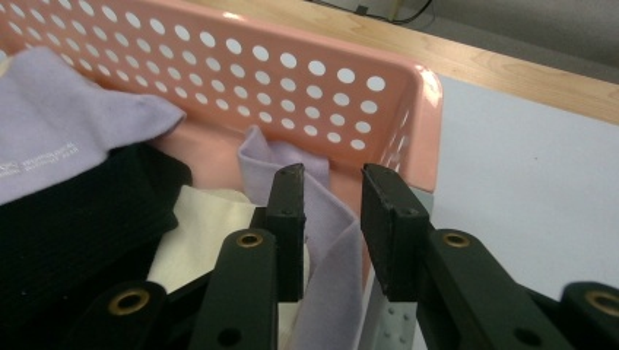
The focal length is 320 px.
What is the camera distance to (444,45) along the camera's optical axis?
0.989 feet

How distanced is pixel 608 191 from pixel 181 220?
26.0 cm

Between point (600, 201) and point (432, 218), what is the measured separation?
0.365 feet

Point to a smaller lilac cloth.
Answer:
(332,255)

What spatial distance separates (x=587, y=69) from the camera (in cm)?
127.8

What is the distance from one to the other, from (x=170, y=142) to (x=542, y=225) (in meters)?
0.241

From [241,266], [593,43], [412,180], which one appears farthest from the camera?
[593,43]

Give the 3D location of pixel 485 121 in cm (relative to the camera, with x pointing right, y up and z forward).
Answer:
(12.9, 3.9, 23.0)

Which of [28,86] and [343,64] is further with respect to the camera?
[28,86]

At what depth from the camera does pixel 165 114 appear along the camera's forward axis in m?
0.186

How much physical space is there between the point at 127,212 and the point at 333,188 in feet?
0.367

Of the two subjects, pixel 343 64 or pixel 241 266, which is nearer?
pixel 241 266

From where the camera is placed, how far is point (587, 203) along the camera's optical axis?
0.198 m

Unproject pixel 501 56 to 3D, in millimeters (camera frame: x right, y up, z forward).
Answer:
(183, 113, 298)

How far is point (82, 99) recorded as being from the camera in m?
0.182

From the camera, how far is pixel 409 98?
0.139 meters

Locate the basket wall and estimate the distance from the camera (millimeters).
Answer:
(292, 80), 167 millimeters

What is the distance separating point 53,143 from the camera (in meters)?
0.187

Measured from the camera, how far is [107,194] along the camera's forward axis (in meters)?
0.156
